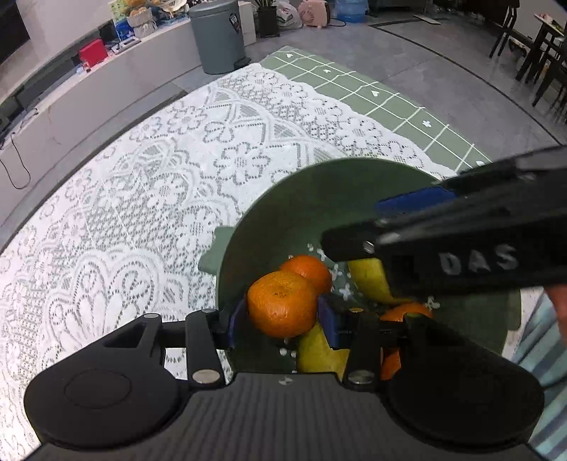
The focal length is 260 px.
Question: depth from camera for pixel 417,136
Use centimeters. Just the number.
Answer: 31.6

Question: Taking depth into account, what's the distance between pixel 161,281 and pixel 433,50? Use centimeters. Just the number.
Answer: 220.9

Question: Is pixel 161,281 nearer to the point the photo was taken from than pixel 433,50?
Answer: Yes.

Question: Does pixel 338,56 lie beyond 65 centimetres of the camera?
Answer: Yes.

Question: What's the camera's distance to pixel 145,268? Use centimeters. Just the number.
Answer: 24.6

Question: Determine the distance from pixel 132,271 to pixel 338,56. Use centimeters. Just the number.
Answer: 153.5

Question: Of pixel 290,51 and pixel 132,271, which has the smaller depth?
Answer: pixel 132,271

